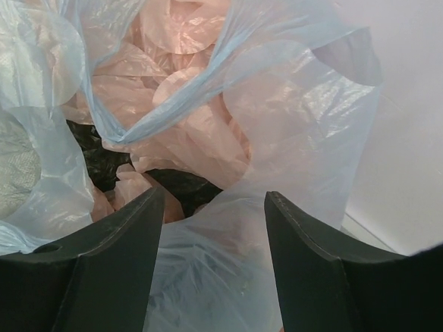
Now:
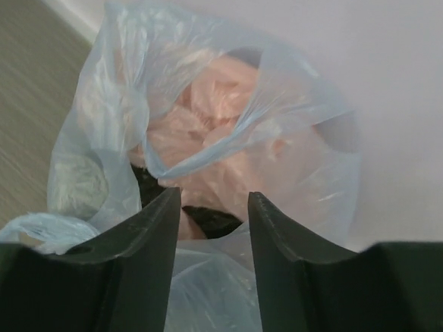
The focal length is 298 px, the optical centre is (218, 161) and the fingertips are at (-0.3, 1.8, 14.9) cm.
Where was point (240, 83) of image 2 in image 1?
[203, 3]
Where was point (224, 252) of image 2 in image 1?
[205, 235]
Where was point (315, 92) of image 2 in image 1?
[308, 5]
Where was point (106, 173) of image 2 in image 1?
[33, 139]
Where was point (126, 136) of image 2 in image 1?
[55, 84]
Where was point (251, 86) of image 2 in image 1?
[219, 6]
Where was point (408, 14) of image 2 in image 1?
out of view
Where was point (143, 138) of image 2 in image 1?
[87, 90]
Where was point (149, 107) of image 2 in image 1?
[85, 43]
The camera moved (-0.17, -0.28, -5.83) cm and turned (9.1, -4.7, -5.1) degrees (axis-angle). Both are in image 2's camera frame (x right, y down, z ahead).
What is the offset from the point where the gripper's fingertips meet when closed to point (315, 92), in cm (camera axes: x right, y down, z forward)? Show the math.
Same point in image 1: (308, 5)
Lens distortion: small
With the camera's turn undone = (308, 5) rotated by (-9.1, 4.7, 5.1) degrees = (340, 67)
Parallax in x = 340 − 315 = 25 px
Pixels from centre = 340 − 218 = 122 px
Depth = (focal length × move right − pixels from centre × move ahead) ÷ parallax = (298 × (-0.17) − 122 × (-5.83)) ÷ 25 = (-50.66 − (-711.26)) ÷ 25 = 660.6 ÷ 25 = 26.4 cm
Right of the camera = (x − centre x) × depth ÷ focal length = (315 − 218) × 26.4 ÷ 298 = 8.6 cm
Down from the camera = (y − centre y) × depth ÷ focal length = (92 − 161) × 26.4 ÷ 298 = -6.1 cm
From the fingertips = (right, down, depth) − fingertips = (8.6, -6.1, 26.4) − (-0.3, 1.8, 14.9) = (8.9, -7.9, 11.5) cm
Would the fingertips close on that exact spot? no
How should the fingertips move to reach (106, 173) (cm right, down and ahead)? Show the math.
Same point in image 1: (33, 139)
Lens distortion: small
With the camera's turn undone = (33, 139) rotated by (-9.1, 4.7, 5.1) degrees = (66, 172)
Parallax in x = 66 − 106 = -40 px
Pixels from centre = 66 − 218 = -152 px
Depth = (focal length × move right − pixels from centre × move ahead) ÷ parallax = (298 × (-0.17) − (-152) × (-5.83)) ÷ (-40) = (-50.66 − 886.16) ÷ (-40) = -936.82 ÷ (-40) = 23.4 cm
Right of the camera = (x − centre x) × depth ÷ focal length = (106 − 218) × 23.4 ÷ 298 = -8.8 cm
Down from the camera = (y − centre y) × depth ÷ focal length = (173 − 161) × 23.4 ÷ 298 = 0.9 cm
From the fingertips = (right, down, depth) − fingertips = (-8.8, 0.9, 23.4) − (-0.3, 1.8, 14.9) = (-8.5, -0.9, 8.5) cm
Would the fingertips close on that exact spot? no
